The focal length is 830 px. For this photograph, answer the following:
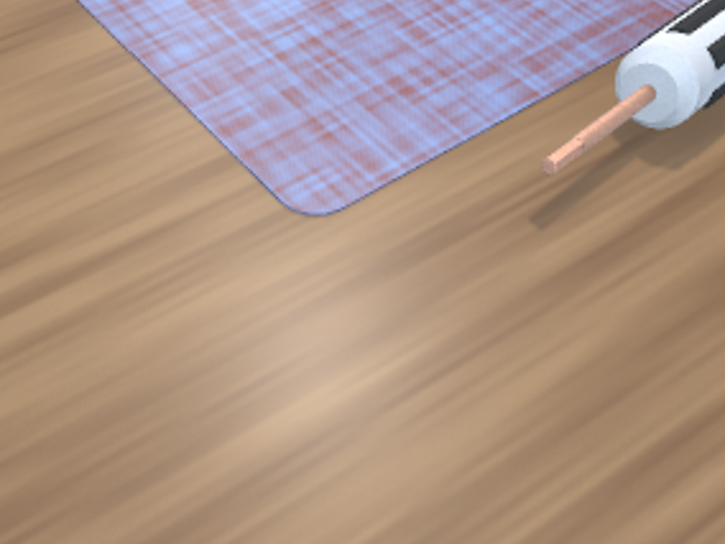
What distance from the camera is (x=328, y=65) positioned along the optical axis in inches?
8.76

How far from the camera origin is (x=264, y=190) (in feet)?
0.633

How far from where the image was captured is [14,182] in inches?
7.26

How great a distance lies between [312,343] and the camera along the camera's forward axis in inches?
6.61

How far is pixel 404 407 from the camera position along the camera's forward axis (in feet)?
0.530

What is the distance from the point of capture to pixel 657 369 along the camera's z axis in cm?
17.6

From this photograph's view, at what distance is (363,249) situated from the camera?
18.6 centimetres

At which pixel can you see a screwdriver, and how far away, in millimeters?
(703, 52), 209 millimeters

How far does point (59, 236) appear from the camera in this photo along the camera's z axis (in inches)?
6.94
